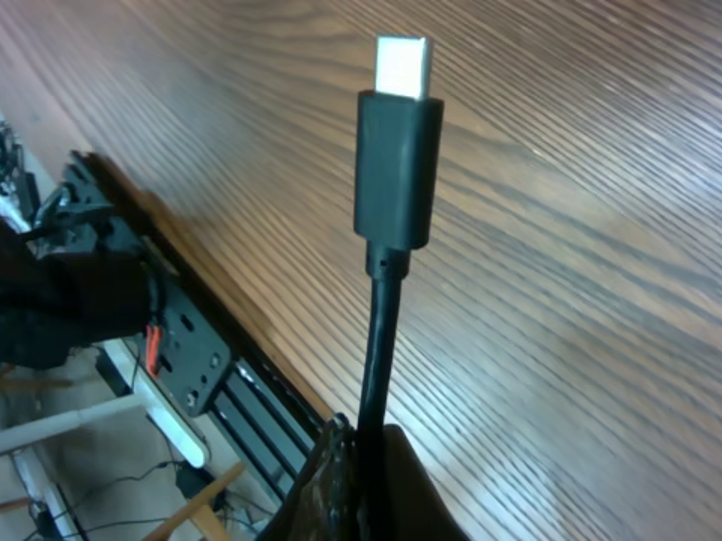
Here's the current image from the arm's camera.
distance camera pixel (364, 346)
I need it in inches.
11.6 in
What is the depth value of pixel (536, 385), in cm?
24.2 cm
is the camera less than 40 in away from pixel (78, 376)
no
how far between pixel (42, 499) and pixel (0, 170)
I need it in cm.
152.8 cm
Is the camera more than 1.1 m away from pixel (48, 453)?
yes
